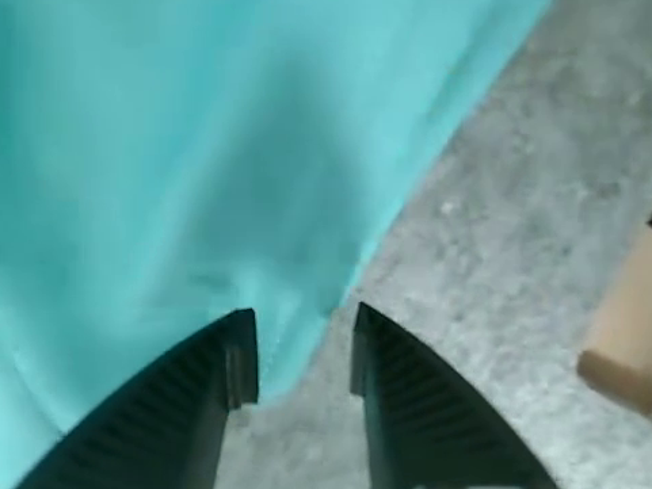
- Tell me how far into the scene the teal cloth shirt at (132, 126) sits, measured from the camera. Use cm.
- about 11.3 centimetres
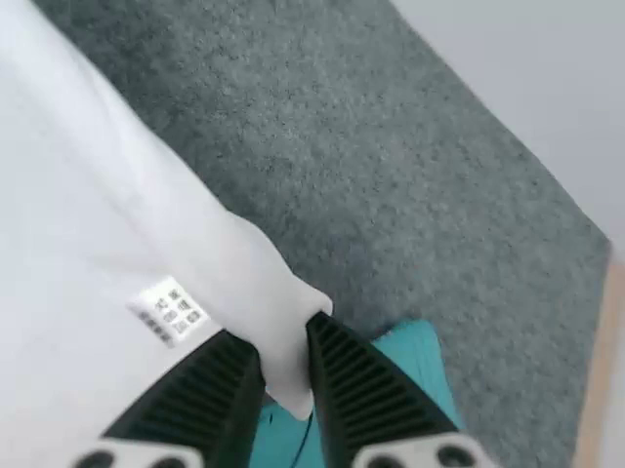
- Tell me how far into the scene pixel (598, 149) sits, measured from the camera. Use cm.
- about 45.0 centimetres
